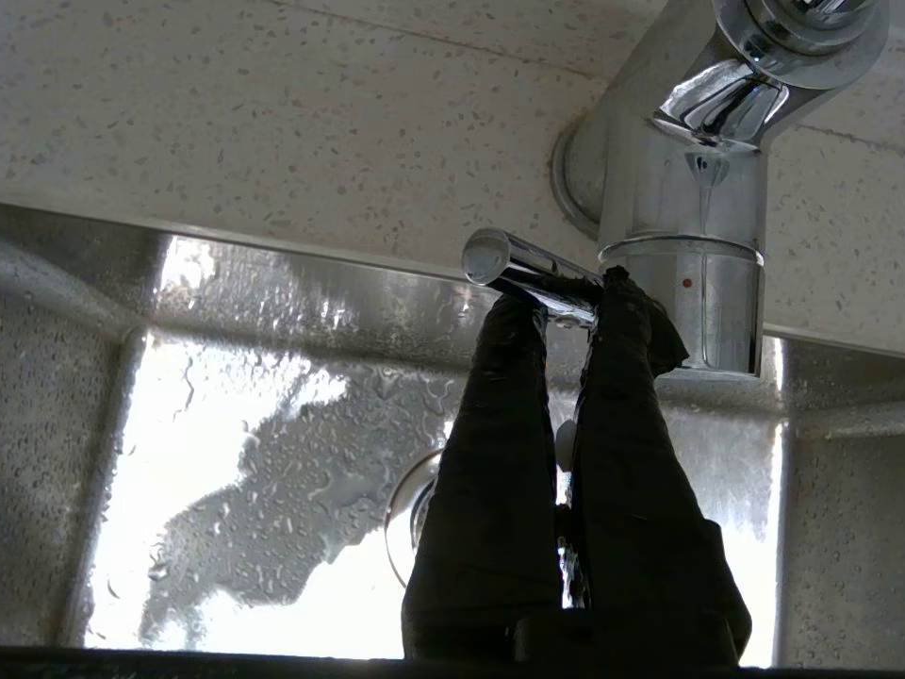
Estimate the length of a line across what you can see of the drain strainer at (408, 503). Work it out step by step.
True size ≈ 7.3 cm
Opposite edges: (392, 567), (421, 458)
Size in pixels = √((421 - 392)² + (567 - 458)²) = 113 px
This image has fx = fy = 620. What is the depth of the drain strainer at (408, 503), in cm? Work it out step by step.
Depth = focal length × true size / size in pixels = 620 × 7.3 / 113 = 40.1 cm
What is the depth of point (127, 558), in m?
0.377
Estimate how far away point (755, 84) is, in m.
0.135
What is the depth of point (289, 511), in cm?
39.7
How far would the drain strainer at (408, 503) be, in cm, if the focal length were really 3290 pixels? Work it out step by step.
Depth = focal length × true size / size in pixels = 3290 × 7.3 / 113 = 212.5 cm
